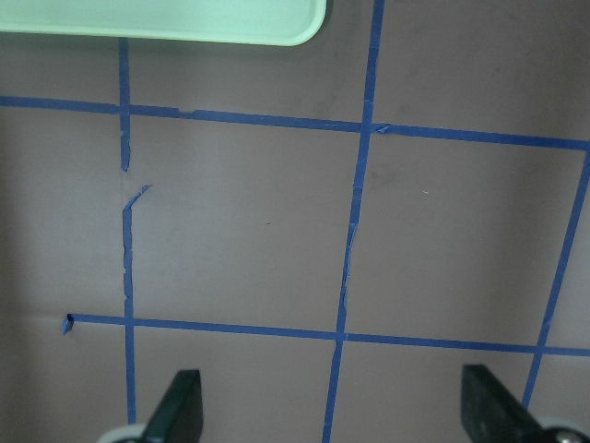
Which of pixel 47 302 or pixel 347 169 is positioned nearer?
pixel 347 169

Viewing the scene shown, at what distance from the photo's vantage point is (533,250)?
470 mm

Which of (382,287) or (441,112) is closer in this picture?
(441,112)

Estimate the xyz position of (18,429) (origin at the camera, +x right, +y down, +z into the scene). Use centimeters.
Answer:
(-34.8, 25.9, 53.3)

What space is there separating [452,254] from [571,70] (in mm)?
216

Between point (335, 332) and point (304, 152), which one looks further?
point (335, 332)

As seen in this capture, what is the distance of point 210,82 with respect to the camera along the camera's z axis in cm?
42.1

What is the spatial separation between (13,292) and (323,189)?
36.7 centimetres

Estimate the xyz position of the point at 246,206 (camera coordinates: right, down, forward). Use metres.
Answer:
(-0.053, -0.018, 0.455)

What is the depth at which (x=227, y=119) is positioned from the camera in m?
0.431

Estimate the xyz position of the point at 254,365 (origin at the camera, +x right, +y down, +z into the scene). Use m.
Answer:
(-0.049, 0.169, 0.508)

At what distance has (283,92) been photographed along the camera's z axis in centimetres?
42.4

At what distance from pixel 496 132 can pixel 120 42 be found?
0.382 meters

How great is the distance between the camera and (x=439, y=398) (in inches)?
20.50

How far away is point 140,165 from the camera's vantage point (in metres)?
0.443

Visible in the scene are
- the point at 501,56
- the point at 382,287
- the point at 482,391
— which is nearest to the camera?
the point at 482,391

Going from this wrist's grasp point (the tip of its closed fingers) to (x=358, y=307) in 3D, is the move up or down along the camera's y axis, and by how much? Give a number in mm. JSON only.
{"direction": "down", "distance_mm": 39}

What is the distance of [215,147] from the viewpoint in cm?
43.8

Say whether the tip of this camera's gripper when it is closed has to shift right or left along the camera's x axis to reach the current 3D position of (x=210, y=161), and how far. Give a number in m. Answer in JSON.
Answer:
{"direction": "left", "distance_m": 0.100}

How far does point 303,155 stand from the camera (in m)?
0.441

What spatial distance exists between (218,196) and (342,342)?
0.728 ft

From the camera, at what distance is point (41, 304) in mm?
485

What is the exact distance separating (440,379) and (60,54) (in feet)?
1.782

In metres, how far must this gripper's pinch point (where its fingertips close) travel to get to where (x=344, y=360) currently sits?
0.364

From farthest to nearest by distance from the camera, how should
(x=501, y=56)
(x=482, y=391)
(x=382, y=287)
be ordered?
(x=382, y=287) > (x=501, y=56) > (x=482, y=391)

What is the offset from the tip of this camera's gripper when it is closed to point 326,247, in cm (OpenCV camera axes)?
(2.1, -3.1, 30.8)

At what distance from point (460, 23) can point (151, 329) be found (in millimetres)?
459
